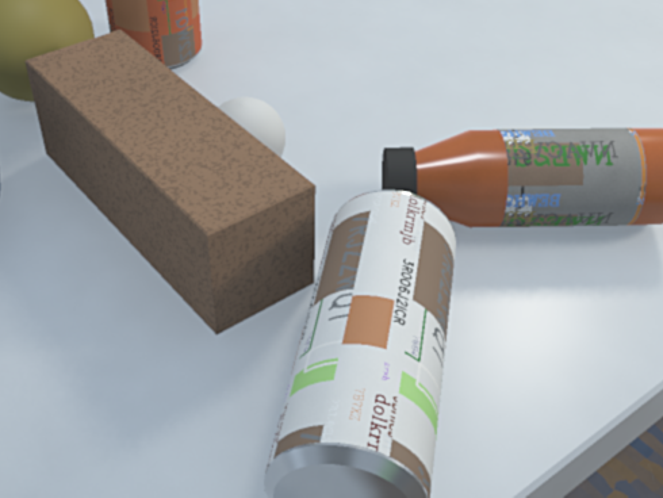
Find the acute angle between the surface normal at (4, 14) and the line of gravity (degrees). 39 degrees.
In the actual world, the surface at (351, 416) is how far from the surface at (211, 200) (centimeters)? 11.4 cm.
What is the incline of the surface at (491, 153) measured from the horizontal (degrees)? 23 degrees.
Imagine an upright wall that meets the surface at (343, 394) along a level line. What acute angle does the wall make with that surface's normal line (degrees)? 10 degrees.
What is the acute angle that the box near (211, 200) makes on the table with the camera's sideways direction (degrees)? 51 degrees.
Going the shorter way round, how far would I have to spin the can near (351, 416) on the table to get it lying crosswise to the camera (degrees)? 80 degrees.
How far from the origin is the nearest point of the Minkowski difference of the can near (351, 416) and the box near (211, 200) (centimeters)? 0.5 cm.
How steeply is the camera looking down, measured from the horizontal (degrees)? 42 degrees.
